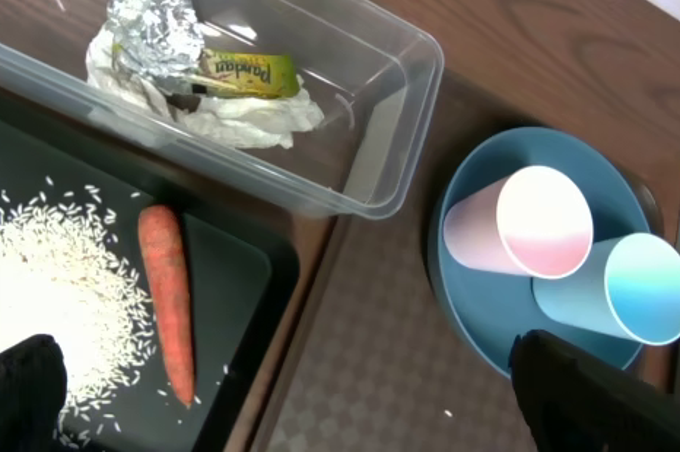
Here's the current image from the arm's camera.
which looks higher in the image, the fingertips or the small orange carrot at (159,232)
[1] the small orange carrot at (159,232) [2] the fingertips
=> 1
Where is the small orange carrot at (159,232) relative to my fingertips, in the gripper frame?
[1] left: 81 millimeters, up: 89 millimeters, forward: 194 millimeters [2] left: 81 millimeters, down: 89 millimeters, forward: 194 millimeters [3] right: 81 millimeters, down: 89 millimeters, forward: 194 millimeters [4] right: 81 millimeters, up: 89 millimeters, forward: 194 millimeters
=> 2
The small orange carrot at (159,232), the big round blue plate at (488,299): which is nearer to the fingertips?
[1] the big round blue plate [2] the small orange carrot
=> 2
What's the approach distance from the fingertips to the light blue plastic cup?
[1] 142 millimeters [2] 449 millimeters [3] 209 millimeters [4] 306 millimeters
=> 3
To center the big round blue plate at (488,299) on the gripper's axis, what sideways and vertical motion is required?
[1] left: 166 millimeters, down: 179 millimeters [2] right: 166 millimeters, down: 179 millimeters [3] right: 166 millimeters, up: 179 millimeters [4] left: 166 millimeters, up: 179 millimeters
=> 2
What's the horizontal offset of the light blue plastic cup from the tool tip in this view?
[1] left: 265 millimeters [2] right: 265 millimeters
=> 2
